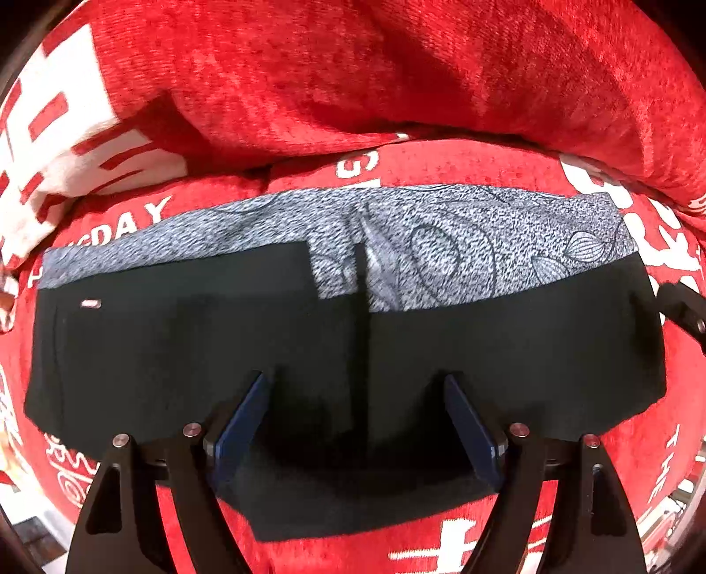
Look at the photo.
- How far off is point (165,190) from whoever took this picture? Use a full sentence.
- Relative to the camera, point (165,190) sits at a depth of 18.4 centimeters.
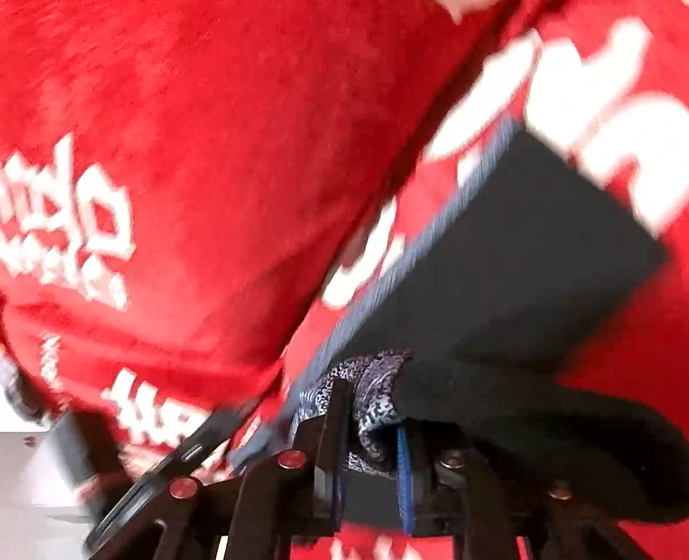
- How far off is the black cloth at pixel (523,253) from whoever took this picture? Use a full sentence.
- Relative to the camera, the black cloth at pixel (523,253) sits at a depth of 18.8 centimeters.
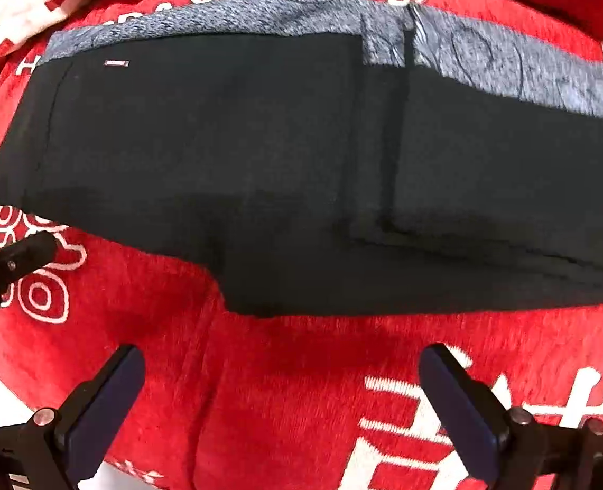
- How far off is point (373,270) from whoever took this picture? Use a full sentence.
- Relative to the camera, point (373,270) sits at a depth of 15.7 centimeters.
